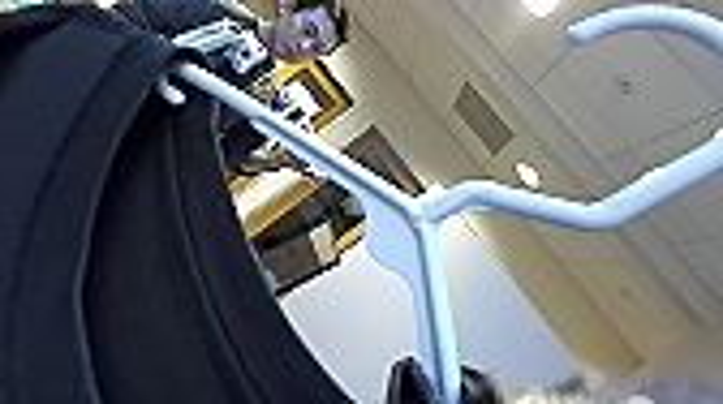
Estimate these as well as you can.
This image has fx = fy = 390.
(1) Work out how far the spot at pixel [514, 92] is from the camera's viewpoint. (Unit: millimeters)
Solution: 2558 millimeters
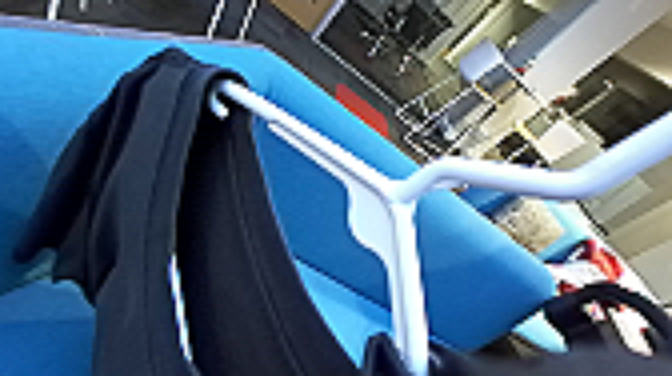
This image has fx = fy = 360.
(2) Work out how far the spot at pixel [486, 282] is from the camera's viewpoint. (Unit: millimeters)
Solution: 893 millimeters
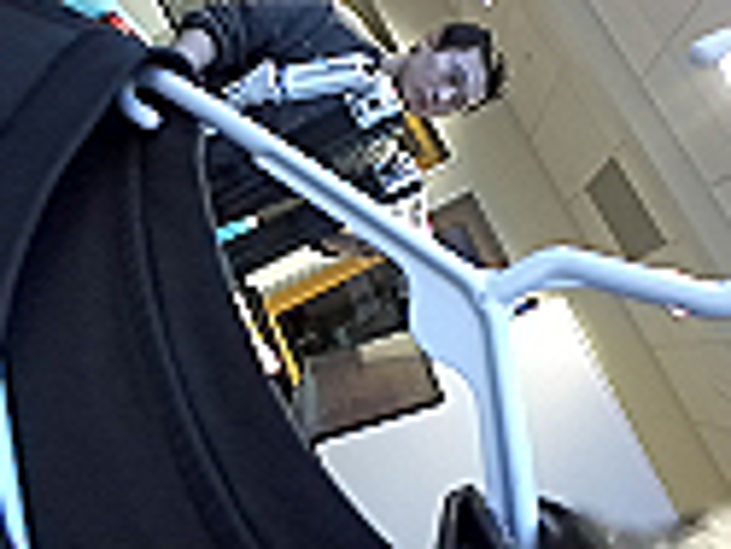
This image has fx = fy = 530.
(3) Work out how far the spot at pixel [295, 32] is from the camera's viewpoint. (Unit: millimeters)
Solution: 1082 millimeters
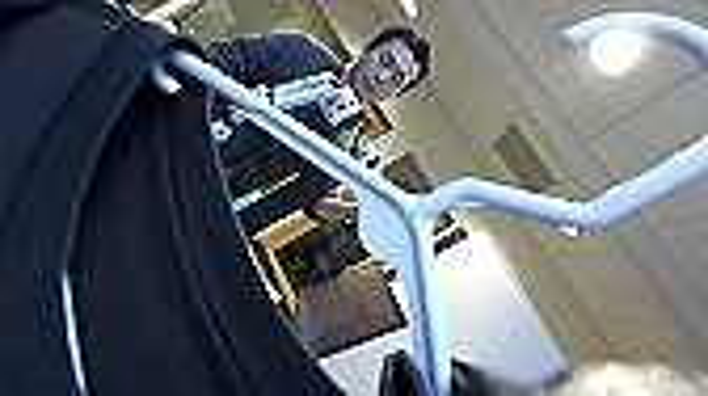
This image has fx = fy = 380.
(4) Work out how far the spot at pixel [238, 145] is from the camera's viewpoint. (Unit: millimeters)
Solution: 1006 millimeters
